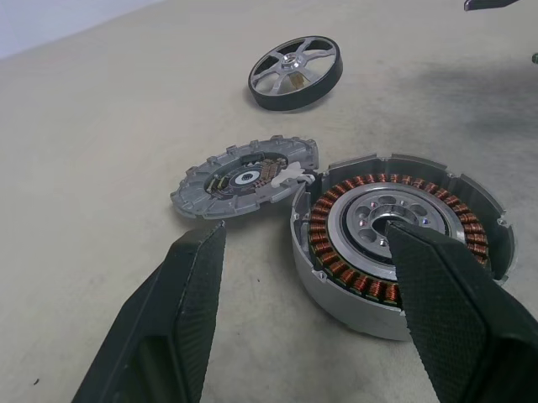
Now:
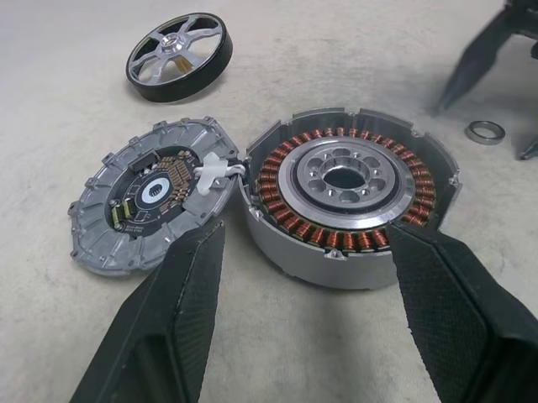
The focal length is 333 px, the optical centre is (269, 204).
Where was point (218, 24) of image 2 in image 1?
[332, 47]
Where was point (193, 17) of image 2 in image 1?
[309, 39]
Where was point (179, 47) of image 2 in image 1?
[296, 65]
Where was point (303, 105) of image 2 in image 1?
[406, 122]
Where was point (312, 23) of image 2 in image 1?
[410, 46]
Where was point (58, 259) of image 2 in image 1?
hidden
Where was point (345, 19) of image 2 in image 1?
[444, 45]
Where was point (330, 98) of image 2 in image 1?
[433, 118]
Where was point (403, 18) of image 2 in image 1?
[504, 45]
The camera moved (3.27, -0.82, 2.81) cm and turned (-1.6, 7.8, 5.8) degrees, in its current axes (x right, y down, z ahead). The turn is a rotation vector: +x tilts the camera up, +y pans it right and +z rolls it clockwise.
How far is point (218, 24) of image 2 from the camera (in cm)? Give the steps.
In image 1: (332, 47)
Lens distortion: small
Corrected for the turn = (332, 47) rotated by (1.6, -7.8, -5.8) degrees = (270, 34)
Parallax in x = 270 - 218 = 52 px
Pixels from centre = 270 - 269 = 1 px
Depth = (focal length * move right - pixels from centre * move ahead) / parallax = (333 * 3.27 - 1 * 2.81) / 52 = (1088.91 - 2.81) / 52 = 1086.1 / 52 = 20.9 cm
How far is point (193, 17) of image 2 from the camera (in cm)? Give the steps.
In image 1: (309, 39)
Lens distortion: small
Corrected for the turn = (309, 39) rotated by (1.6, -7.8, -5.8) degrees = (246, 27)
Parallax in x = 246 - 193 = 53 px
Pixels from centre = 246 - 269 = -23 px
Depth = (focal length * move right - pixels from centre * move ahead) / parallax = (333 * 3.27 - (-23) * 2.81) / 53 = (1088.91 - (-64.63)) / 53 = 1153.54 / 53 = 21.8 cm
